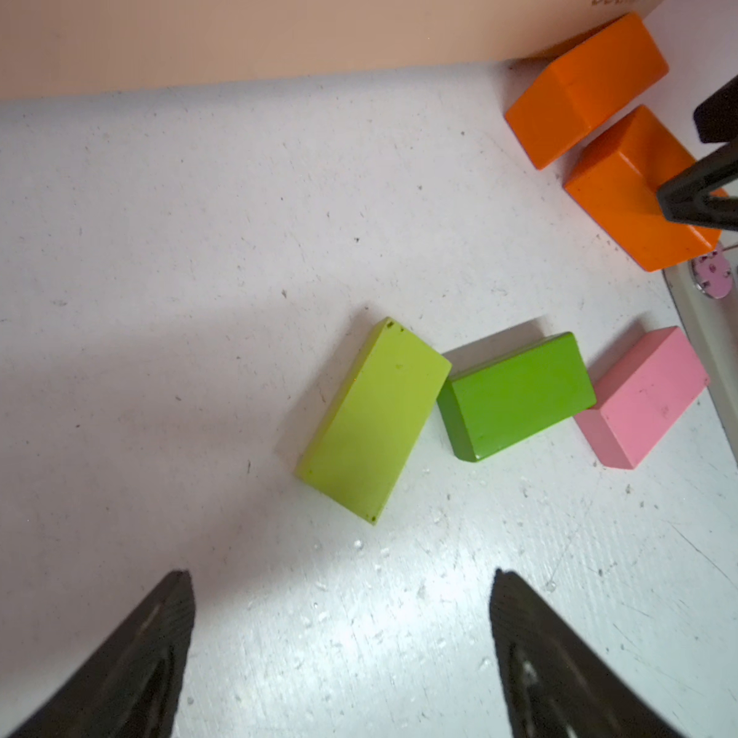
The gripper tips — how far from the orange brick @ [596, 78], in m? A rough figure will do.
0.20
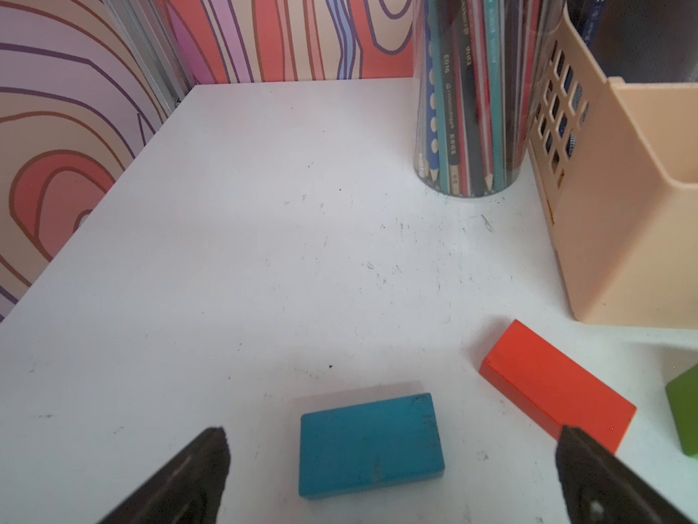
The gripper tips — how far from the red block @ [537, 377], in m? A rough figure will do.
0.09
